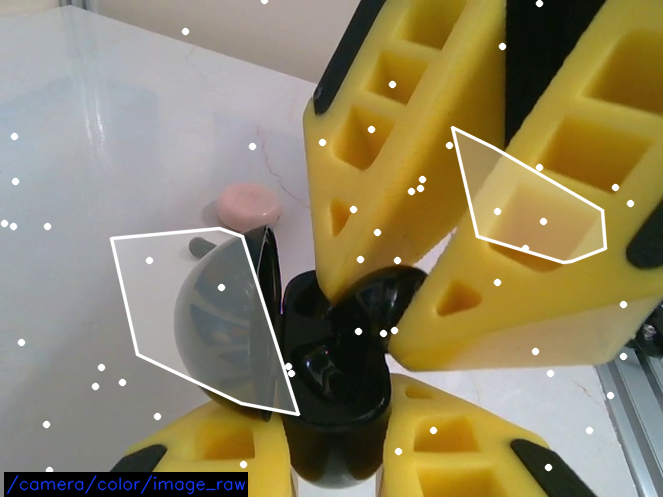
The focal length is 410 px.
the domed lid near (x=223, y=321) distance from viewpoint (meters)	0.065
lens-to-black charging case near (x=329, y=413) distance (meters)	0.067
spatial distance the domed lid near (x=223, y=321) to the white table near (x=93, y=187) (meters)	0.302
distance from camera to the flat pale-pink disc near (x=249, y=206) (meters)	0.307
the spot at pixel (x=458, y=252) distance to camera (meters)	0.062
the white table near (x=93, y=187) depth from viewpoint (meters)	0.311
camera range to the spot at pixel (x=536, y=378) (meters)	0.271
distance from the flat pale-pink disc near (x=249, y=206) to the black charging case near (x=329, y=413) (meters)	0.254
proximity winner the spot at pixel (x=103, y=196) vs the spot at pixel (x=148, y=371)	spot at pixel (x=148, y=371)
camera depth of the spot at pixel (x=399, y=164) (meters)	0.071
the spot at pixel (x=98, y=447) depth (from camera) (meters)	0.181
